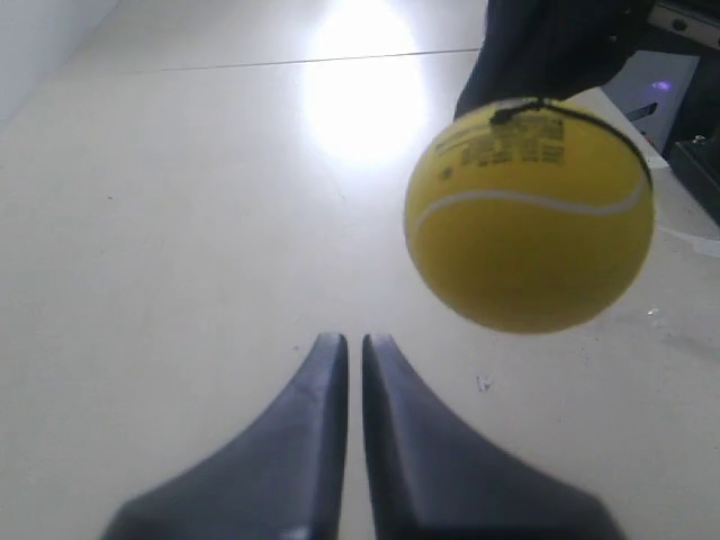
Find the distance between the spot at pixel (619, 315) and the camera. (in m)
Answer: ~0.38 m
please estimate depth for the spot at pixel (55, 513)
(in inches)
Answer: ~12 in
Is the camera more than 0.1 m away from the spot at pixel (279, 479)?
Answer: no
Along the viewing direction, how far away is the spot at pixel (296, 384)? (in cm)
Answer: ~9 cm
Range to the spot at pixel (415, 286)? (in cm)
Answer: ~41 cm
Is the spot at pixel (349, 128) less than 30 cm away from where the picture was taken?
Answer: no
